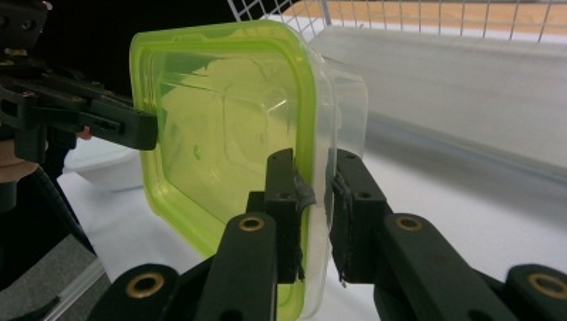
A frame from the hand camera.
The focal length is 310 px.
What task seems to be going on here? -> Black grippers seem to be handling a plastic container with a green lid.
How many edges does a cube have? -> A cube has twelve edges.
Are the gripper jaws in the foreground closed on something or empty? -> They are closed on the edge of a plastic container.
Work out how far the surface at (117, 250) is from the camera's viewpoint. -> about 35 cm
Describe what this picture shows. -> Black gripper jaws hold the edge of a clear plastic container with a bright green lid above a white surface, with another black gripper at the left and a white wire rack behind.
